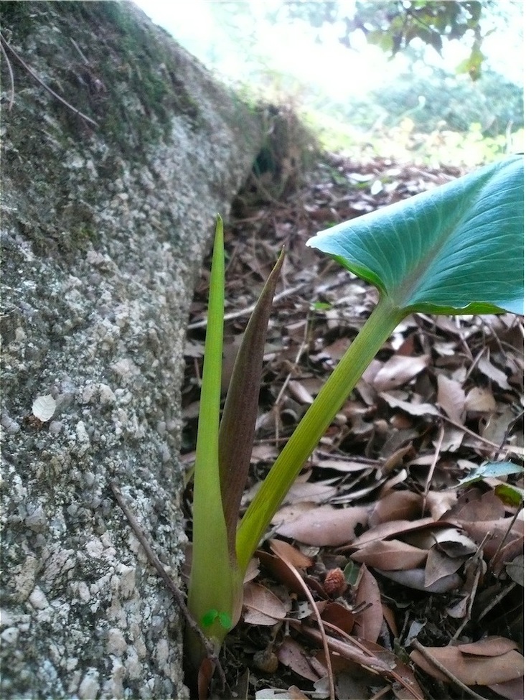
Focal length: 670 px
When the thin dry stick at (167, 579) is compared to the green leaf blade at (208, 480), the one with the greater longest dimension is the green leaf blade.
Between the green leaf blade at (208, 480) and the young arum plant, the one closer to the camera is the green leaf blade.
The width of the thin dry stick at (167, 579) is 0.3 cm.
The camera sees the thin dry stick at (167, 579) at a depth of 26.9 cm.
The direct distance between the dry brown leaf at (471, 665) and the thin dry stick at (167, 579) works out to 13.7 cm.
